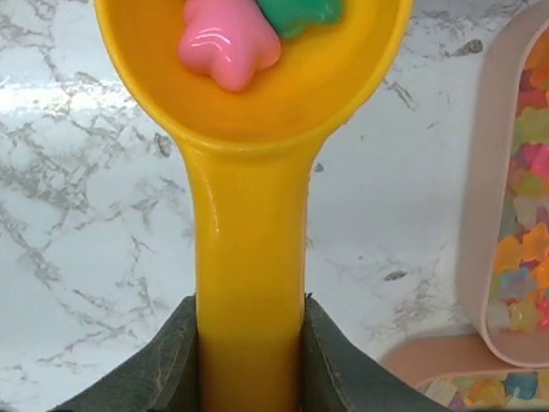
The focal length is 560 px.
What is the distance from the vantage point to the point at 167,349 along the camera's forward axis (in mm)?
105

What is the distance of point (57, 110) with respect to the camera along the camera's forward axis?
0.911 feet

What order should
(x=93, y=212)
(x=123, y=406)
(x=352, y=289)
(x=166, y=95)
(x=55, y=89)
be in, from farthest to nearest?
(x=352, y=289)
(x=93, y=212)
(x=55, y=89)
(x=166, y=95)
(x=123, y=406)

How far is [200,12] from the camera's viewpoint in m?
0.113

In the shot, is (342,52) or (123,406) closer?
(123,406)

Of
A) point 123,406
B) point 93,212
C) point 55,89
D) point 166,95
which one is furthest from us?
point 93,212

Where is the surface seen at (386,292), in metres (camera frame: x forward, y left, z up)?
(0.330, -0.066, -0.051)

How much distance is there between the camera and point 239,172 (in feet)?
0.340

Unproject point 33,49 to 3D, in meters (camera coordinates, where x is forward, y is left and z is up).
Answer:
(0.267, 0.115, 0.075)

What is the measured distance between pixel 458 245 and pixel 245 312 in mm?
240

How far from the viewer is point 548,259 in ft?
1.028

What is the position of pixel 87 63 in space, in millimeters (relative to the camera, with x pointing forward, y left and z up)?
(272, 90, 69)

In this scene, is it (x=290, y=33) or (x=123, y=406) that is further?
(x=290, y=33)

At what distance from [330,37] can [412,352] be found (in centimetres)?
25.7

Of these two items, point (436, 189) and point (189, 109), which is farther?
point (436, 189)

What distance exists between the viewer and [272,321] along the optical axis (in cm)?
11.1

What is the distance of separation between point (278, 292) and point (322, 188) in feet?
0.649

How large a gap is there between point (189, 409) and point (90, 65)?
0.713 ft

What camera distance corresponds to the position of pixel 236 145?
101 mm

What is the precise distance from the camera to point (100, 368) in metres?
0.328

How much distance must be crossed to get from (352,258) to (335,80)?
8.61 inches

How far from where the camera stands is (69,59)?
0.271 metres

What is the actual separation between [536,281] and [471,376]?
0.227ft
